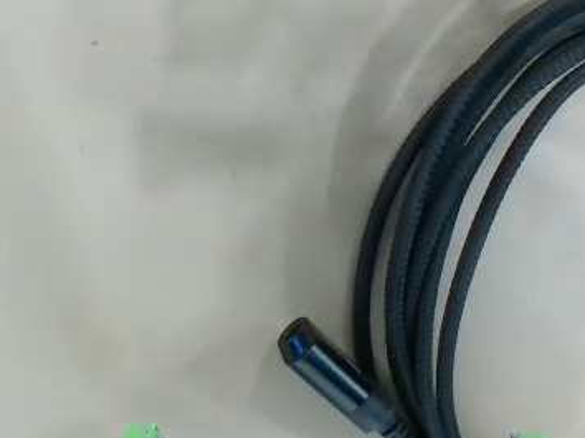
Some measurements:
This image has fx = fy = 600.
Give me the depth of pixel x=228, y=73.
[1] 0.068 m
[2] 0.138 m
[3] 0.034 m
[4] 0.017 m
[2]
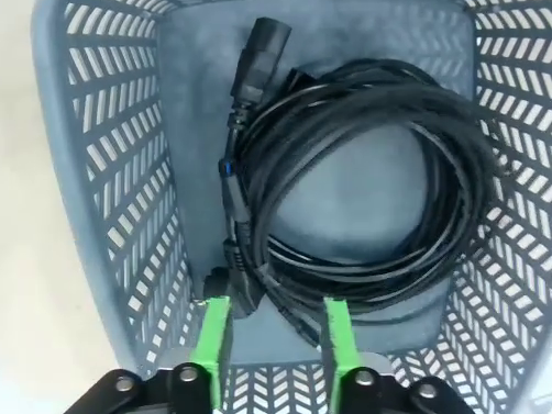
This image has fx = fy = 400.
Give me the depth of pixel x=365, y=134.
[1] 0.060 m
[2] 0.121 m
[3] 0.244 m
[3]
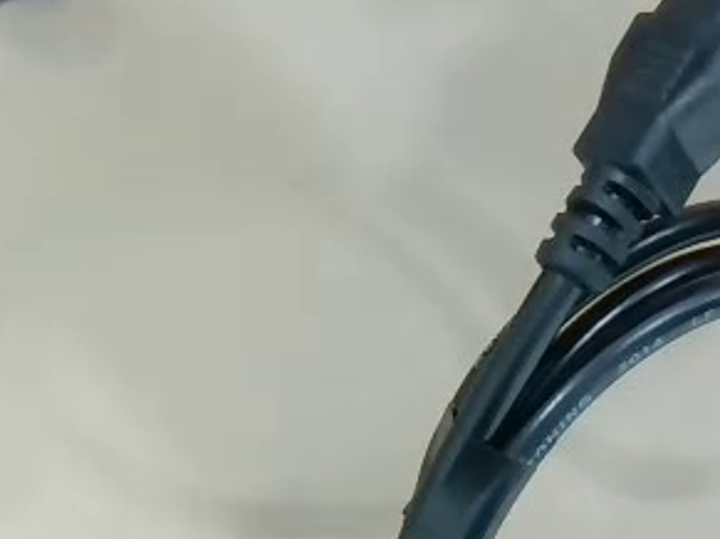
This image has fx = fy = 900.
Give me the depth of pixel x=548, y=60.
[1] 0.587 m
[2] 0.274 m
[2]
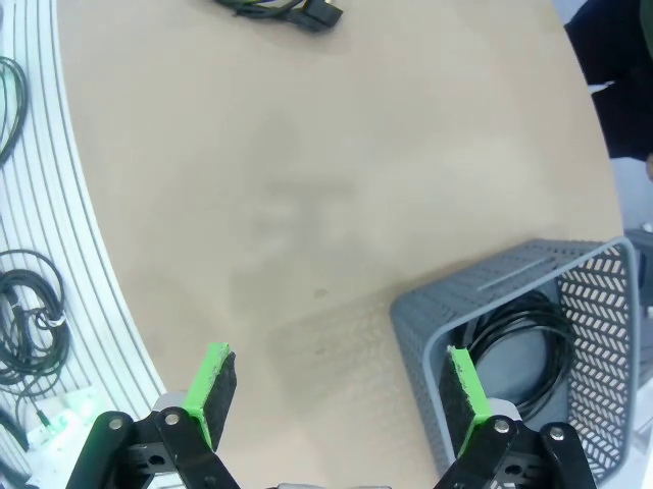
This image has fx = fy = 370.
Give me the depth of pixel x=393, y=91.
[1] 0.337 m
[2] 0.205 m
[1]
